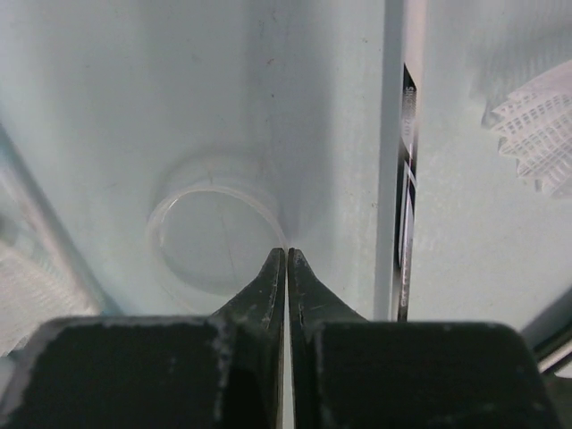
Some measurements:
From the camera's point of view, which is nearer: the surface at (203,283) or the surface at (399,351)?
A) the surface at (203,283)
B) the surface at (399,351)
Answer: B)
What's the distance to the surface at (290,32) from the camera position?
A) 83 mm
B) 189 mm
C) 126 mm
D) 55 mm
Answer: C)
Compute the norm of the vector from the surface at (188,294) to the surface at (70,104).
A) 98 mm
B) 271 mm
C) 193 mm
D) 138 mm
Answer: A)
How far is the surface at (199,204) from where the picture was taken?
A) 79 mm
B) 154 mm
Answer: B)
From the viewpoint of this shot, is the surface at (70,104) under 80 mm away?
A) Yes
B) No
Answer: B)
